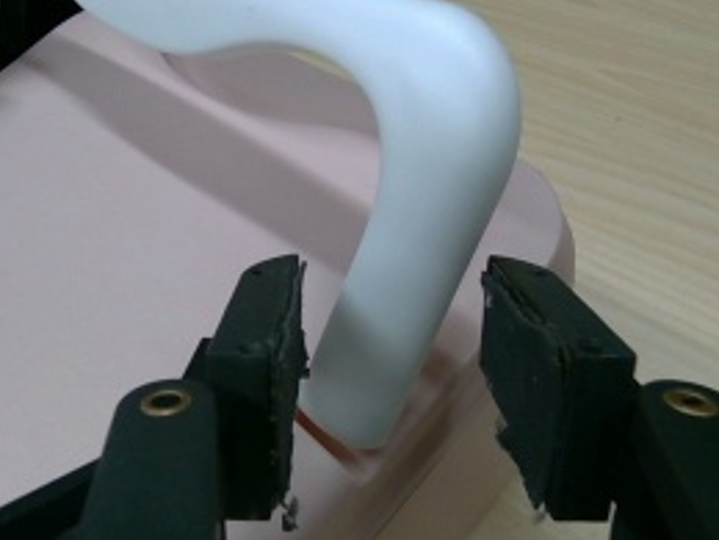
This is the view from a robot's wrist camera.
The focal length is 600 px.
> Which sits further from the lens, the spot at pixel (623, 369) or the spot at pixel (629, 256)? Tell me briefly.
Looks like the spot at pixel (629, 256).
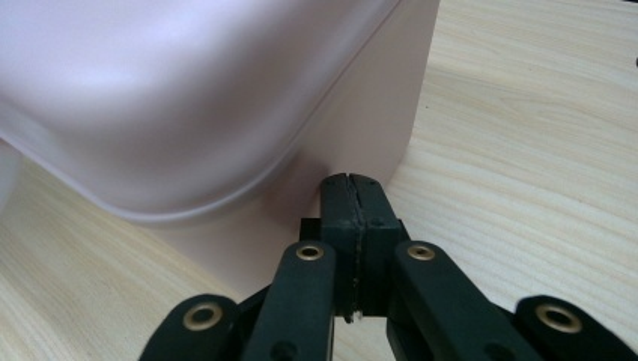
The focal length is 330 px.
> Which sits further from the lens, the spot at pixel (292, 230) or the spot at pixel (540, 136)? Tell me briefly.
Looks like the spot at pixel (540, 136).
